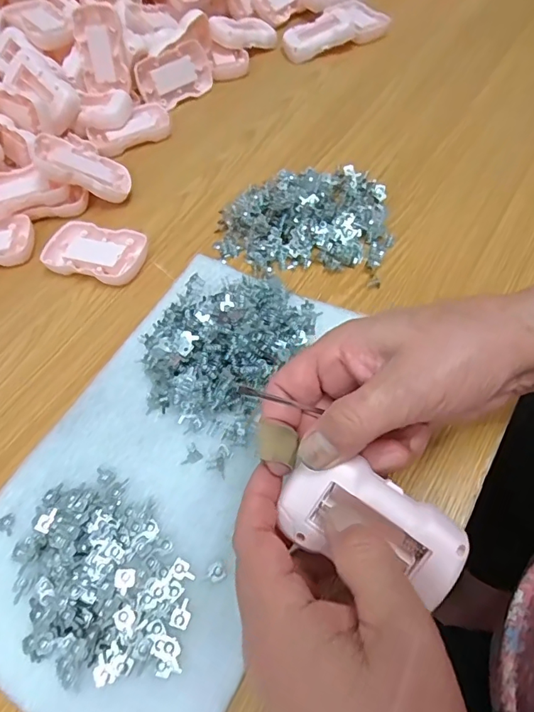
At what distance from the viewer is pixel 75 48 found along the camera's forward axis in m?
0.525

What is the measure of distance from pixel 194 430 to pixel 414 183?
31.8cm

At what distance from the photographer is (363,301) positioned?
0.376 m

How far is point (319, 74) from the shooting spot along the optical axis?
559 mm

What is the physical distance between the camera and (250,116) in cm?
52.5

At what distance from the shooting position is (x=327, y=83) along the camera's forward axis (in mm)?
548

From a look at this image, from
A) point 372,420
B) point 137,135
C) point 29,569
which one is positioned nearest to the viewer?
point 372,420

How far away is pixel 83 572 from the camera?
10.54 inches

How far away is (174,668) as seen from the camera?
241 mm

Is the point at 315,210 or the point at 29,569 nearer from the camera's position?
the point at 29,569

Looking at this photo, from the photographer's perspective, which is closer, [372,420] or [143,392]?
[372,420]

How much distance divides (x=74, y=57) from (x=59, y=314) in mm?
332

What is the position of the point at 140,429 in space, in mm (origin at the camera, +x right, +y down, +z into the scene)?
(-86, 50, 317)

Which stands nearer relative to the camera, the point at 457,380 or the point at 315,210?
the point at 457,380

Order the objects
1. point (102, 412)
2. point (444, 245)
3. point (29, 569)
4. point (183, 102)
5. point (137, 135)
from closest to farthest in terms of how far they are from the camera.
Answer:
point (29, 569) < point (102, 412) < point (444, 245) < point (137, 135) < point (183, 102)

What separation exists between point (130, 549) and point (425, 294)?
0.285m

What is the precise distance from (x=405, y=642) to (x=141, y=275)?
33.8cm

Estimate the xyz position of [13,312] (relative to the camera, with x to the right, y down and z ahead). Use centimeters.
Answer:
(-21.7, -3.7, 40.1)

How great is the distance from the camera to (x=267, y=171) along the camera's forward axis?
475 mm

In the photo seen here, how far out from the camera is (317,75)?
55.6 centimetres

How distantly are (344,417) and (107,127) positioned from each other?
0.465 metres

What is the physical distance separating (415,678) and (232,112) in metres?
0.551

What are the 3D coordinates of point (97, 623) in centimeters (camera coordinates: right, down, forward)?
(-9.2, 14.5, 25.3)
